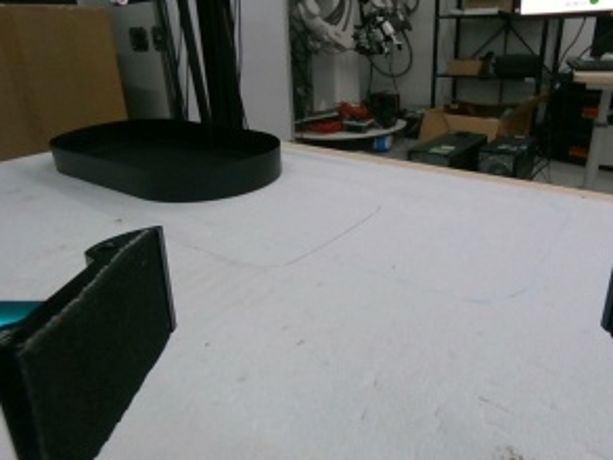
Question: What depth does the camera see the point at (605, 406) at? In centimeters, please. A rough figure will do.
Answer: 17 centimeters

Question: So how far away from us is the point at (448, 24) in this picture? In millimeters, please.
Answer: 3081 millimeters

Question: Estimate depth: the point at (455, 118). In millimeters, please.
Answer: 2504 millimeters

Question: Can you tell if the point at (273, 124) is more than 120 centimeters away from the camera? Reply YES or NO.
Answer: YES

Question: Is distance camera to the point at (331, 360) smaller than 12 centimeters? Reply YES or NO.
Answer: NO

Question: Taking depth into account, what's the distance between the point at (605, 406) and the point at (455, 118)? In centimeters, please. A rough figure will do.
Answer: 255 centimeters

